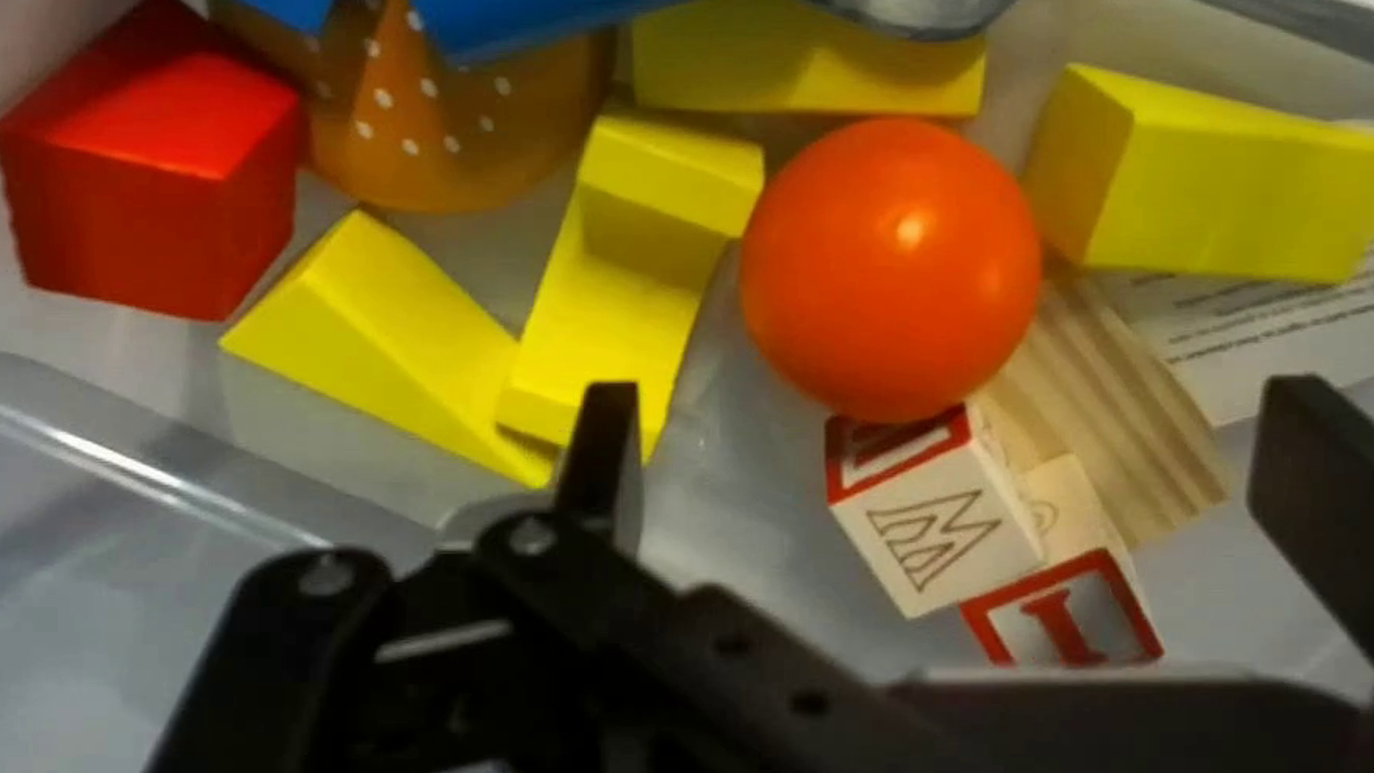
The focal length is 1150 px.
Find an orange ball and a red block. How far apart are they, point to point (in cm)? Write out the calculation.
Orange ball: pixel (891, 269), depth ≈ 18.0 cm
Red block: pixel (158, 160), depth ≈ 16.9 cm
Gap across the image ≈ 11.0 cm
Depth gap = 18.0 - 16.9 = 1.1 cm
Total distance = sqrt(gap across the image^2 + depth gap^2) = sqrt(11.0^2 + 1.1^2) = 11.1 cm
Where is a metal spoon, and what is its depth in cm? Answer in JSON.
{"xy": [1359, 27], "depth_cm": 19.5}
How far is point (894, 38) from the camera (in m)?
0.186
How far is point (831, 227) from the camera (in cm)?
18.2
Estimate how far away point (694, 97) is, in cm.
19.3
